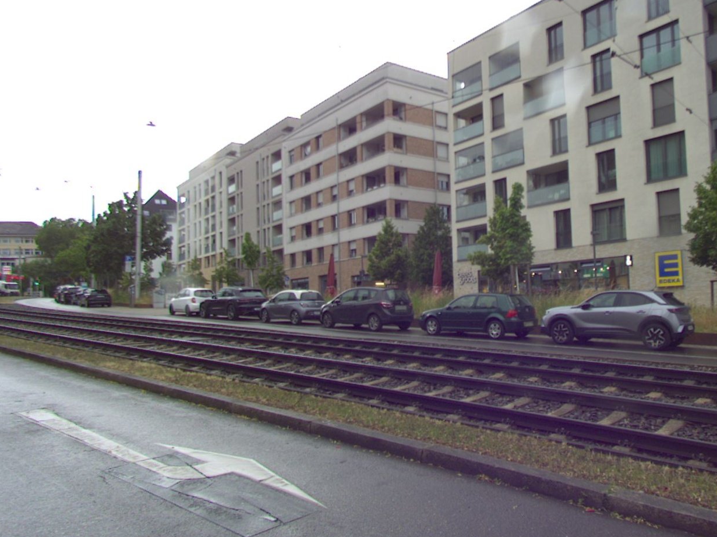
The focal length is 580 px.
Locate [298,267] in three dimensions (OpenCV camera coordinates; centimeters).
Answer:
(-645, -14, 6489)

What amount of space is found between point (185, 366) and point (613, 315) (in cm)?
1065

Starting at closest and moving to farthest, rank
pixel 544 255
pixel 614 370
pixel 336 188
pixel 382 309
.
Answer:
pixel 614 370, pixel 382 309, pixel 544 255, pixel 336 188

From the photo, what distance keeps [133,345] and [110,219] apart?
38.7 m

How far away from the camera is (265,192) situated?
72.8 meters

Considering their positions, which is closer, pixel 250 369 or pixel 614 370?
pixel 614 370

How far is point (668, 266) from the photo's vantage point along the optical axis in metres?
28.4

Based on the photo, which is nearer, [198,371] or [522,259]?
[198,371]

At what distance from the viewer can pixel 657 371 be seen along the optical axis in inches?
370

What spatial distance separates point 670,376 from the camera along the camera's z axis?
923 cm

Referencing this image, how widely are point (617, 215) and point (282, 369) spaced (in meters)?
26.7

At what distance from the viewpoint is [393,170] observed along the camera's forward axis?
167ft

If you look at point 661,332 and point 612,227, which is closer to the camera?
point 661,332

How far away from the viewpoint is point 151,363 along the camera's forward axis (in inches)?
409

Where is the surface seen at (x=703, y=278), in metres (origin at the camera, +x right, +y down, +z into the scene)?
(17.02, 0.51, 27.09)

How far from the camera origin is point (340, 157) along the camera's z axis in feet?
190

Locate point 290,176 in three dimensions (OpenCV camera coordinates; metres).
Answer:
(-7.54, -10.12, 66.90)

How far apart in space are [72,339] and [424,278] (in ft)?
105

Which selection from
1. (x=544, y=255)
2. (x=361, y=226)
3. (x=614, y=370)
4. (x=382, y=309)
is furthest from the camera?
(x=361, y=226)

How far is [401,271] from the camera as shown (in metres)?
37.5

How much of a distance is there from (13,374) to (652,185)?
29.2 meters

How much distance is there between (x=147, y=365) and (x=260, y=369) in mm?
1961

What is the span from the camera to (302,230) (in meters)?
64.5
